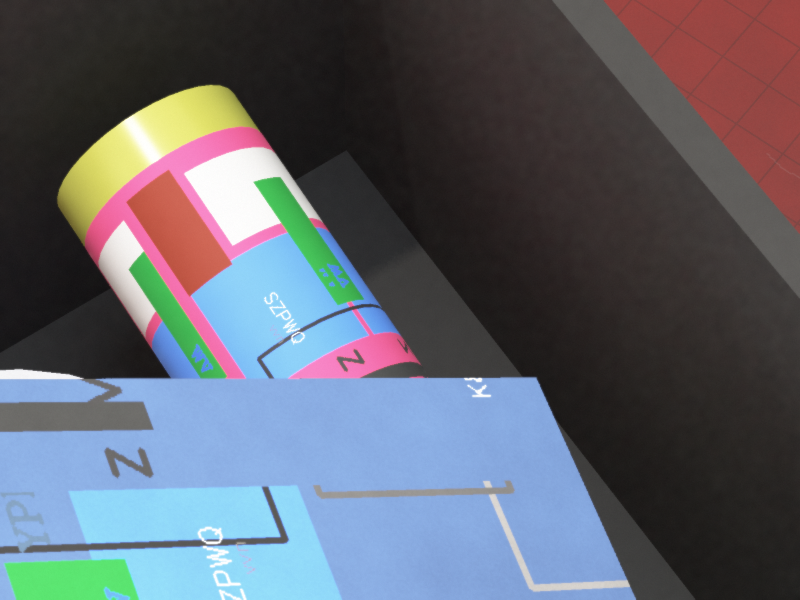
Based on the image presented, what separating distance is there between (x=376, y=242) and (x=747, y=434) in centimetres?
20.7

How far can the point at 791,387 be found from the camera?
827 mm

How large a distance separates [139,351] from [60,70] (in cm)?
13.9

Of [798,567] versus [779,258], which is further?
[798,567]

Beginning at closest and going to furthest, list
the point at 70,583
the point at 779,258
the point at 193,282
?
the point at 70,583
the point at 779,258
the point at 193,282

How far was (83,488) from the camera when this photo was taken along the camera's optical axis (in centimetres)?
71.1

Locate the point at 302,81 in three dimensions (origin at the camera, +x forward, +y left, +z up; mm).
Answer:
(1005, 30, 68)

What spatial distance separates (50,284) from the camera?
1.01m

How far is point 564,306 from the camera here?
950 mm

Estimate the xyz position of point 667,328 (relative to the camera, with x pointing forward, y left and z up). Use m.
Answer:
(0.884, -0.073, -0.008)

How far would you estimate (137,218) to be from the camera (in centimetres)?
88.6

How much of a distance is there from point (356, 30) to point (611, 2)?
0.14 metres

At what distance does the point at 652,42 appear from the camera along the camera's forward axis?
1.08m

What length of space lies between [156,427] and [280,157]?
1.026 ft

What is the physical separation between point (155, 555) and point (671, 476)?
273 millimetres

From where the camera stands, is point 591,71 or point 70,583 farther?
point 591,71

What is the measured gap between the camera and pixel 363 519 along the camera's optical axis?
74.4 centimetres

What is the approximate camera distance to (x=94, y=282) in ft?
3.37

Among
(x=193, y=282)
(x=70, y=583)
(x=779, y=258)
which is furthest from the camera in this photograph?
(x=193, y=282)

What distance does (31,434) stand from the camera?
2.344ft

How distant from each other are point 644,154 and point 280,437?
0.14 m

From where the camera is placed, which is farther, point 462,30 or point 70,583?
point 462,30

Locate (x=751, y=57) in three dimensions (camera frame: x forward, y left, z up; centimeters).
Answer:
(108.1, -11.7, 8.1)
